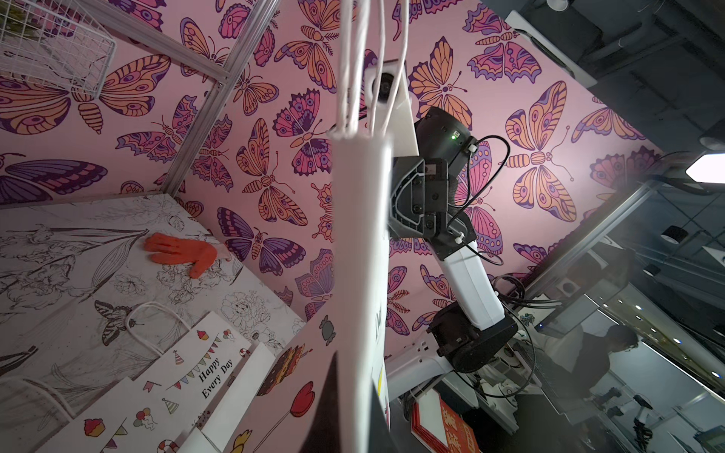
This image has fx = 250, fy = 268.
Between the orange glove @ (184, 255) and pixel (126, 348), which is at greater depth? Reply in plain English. Out of the orange glove @ (184, 255) and pixel (126, 348), the one further from the camera is the orange glove @ (184, 255).
